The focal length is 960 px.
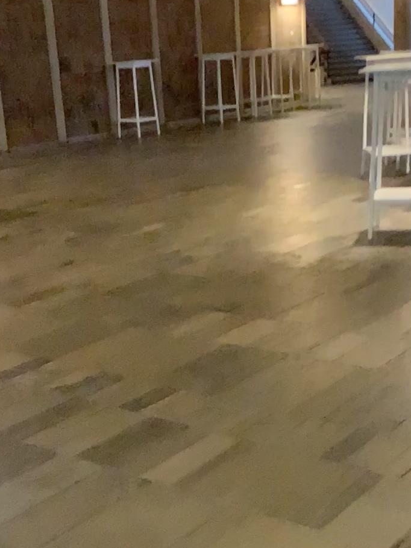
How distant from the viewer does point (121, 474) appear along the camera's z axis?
339 cm

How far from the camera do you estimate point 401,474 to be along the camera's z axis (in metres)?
3.26

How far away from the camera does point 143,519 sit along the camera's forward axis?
3057 millimetres

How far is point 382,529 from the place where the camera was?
2915 mm

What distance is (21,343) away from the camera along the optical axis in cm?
486

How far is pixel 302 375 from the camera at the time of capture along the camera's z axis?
4272 mm

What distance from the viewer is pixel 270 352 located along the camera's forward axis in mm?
4587

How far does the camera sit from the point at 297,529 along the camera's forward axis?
9.70 feet
